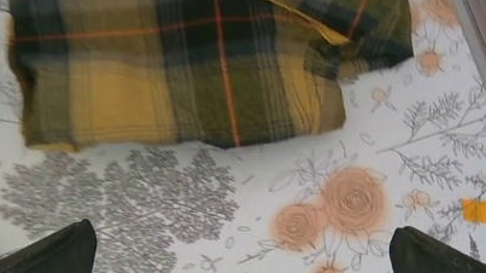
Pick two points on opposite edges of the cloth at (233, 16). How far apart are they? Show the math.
Actual span ≈ 25.9 cm
Endpoints: (13, 18), (409, 15)
Span in the image = √((409 − 13)² + (18 − 15)²) = 396 px
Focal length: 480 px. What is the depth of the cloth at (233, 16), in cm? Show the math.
Depth = focal length × actual span / span in the image = 480 × 25.9 / 396 = 31.4 cm
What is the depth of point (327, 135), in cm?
32.1
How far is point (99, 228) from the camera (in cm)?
29.2
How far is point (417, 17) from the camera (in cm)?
34.8
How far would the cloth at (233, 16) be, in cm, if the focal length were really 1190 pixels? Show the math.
Depth = focal length × actual span / span in the image = 1190 × 25.9 / 396 = 77.8 cm
